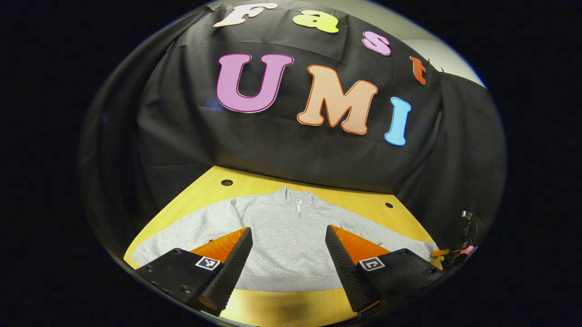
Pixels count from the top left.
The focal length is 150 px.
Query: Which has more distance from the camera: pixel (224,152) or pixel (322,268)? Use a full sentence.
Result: Looking at pixel (322,268) and pixel (224,152), the one further back is pixel (224,152).
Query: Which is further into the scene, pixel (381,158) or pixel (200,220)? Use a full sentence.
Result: In this photo, of pixel (381,158) and pixel (200,220), the more distant one is pixel (381,158).
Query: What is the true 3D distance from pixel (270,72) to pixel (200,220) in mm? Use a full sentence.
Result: A straight line from pixel (270,72) to pixel (200,220) would be 639 mm long.
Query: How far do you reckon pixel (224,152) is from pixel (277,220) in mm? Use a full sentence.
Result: Pixel (277,220) lies at a distance from pixel (224,152) of about 431 mm.
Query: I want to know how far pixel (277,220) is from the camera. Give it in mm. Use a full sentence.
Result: By my estimate, pixel (277,220) is 449 mm from the camera.
